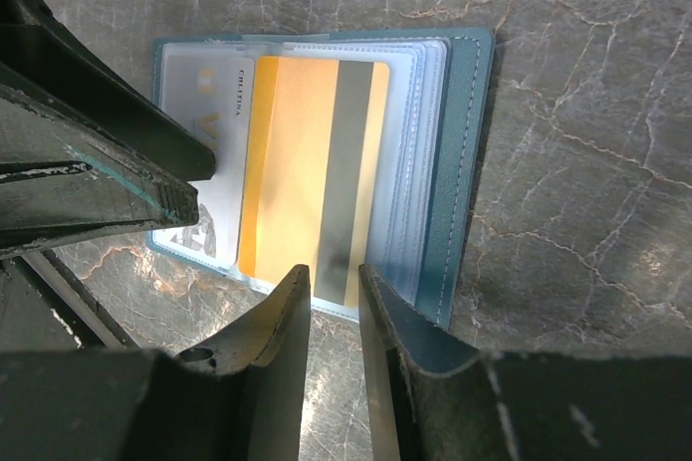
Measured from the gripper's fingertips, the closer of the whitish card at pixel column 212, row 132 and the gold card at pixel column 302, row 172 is the gold card.
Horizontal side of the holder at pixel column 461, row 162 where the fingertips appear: left
